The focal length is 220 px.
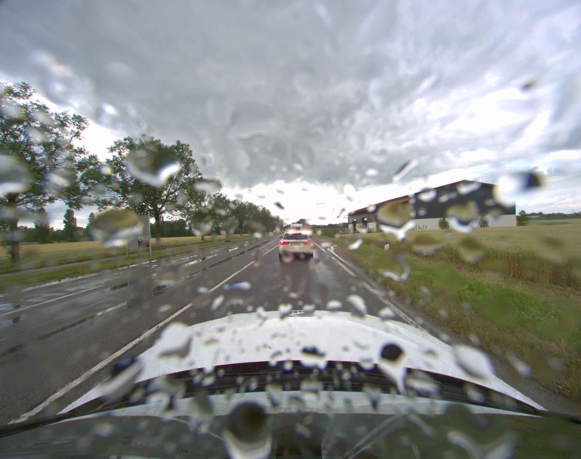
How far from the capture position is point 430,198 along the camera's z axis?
4559cm

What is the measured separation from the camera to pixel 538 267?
254 inches

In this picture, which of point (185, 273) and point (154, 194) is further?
point (154, 194)

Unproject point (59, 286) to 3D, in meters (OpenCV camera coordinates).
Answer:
(-8.27, 2.01, 7.63)

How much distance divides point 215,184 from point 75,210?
91.6 ft

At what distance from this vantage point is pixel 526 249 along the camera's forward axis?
6965 millimetres

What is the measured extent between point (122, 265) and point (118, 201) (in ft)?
58.4

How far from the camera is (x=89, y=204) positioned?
15445mm

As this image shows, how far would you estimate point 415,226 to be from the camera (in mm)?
45613

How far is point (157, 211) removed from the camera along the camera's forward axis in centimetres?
2699

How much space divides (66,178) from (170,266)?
12055mm

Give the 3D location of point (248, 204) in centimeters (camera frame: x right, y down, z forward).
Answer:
(-1445, -743, 6798)

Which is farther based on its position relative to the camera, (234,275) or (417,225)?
(417,225)

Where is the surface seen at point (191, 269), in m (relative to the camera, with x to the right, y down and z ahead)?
(-4.42, 1.73, 9.34)

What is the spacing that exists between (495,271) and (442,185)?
44.9 meters

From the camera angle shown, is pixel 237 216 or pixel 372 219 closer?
pixel 237 216

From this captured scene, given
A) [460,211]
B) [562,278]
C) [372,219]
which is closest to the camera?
[562,278]

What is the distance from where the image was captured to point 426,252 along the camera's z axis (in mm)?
12196

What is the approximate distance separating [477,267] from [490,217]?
164 ft

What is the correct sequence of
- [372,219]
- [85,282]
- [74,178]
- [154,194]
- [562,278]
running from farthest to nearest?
[372,219], [154,194], [74,178], [85,282], [562,278]

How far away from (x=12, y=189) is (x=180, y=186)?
14.6m

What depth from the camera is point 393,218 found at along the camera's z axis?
53.8 m

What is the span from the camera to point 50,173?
1360cm
